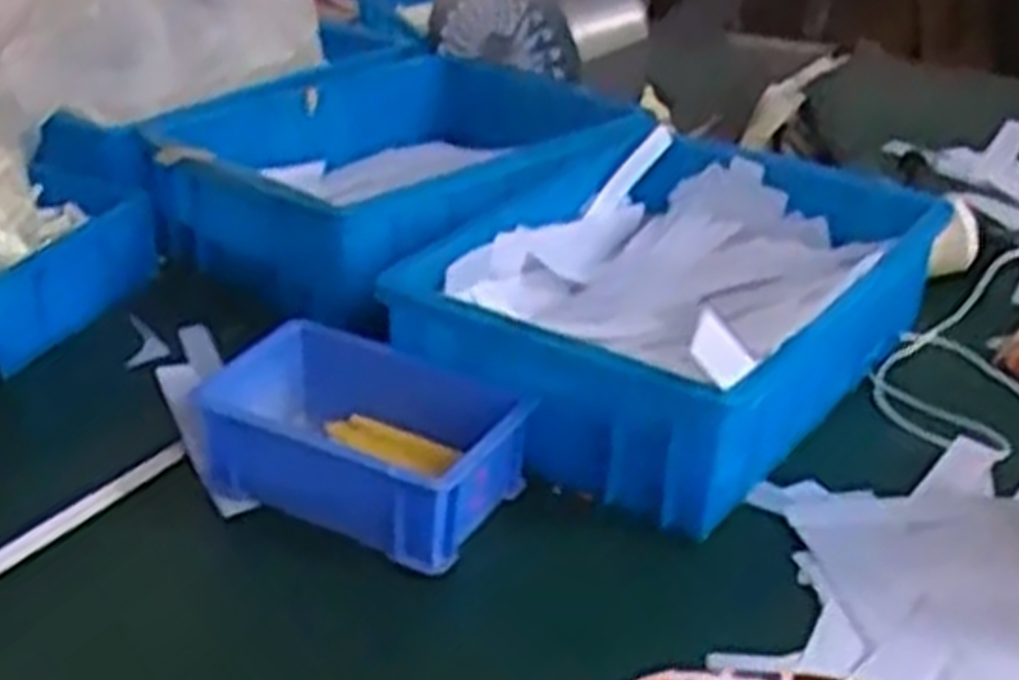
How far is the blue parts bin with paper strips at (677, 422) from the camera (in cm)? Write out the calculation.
Endpoints: (839, 168), (542, 479)
Physical size ≈ 23.2 cm
Apparent size = √((839 - 542)² + (479 - 168)²) = 430 px
Focal length ≈ 1380 px
Distance = focal length · physical size / apparent size = 1380 · 23.2 / 430 = 74.5 cm
